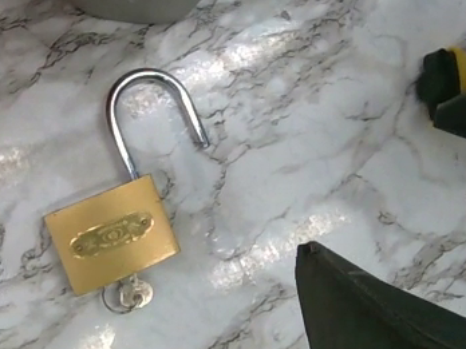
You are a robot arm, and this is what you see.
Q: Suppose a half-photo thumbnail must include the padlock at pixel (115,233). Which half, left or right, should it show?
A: Left.
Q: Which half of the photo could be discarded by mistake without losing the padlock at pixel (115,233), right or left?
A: Right.
